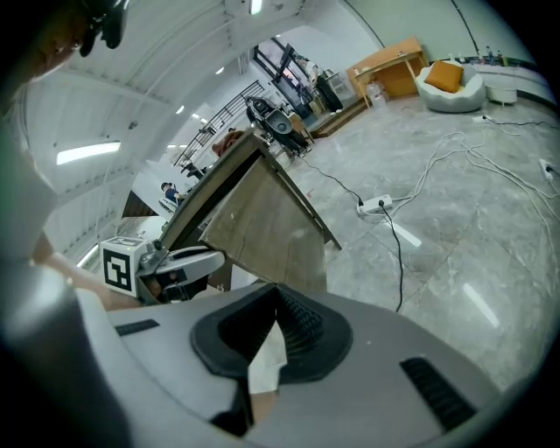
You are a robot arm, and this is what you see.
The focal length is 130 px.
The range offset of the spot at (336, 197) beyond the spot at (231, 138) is 0.625 m.
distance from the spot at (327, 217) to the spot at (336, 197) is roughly 0.215 m
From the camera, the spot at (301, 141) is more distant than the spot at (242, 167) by 1.850 m.
